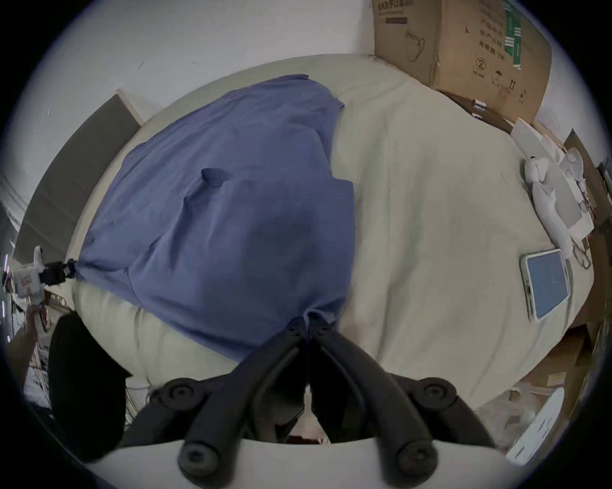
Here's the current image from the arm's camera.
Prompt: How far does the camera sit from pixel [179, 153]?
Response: ~22.9 cm.

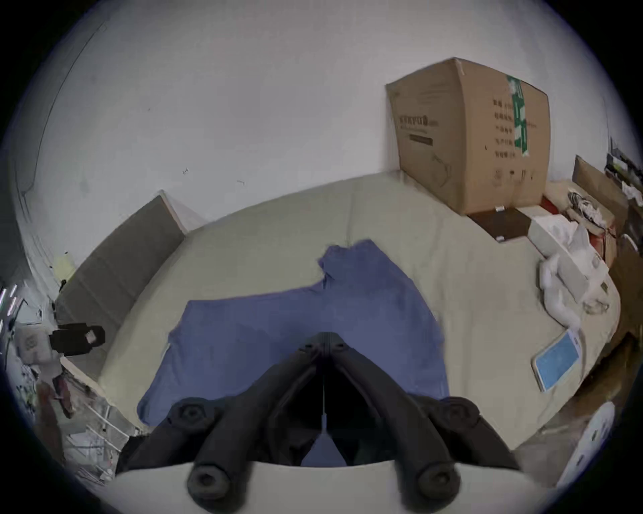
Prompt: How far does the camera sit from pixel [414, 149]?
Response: ~71.1 cm.

